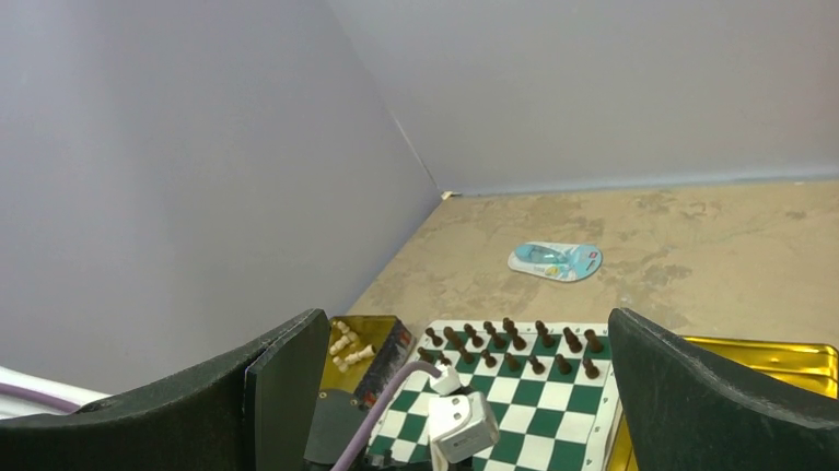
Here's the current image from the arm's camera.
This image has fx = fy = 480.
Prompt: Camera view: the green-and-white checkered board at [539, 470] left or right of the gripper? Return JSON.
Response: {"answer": "right"}

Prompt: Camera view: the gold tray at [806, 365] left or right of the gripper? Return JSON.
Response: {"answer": "right"}

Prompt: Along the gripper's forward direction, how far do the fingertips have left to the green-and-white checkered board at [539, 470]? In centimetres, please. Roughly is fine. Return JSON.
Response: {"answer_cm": 7}

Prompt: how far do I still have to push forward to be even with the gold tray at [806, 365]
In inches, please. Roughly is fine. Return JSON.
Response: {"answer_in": 5}

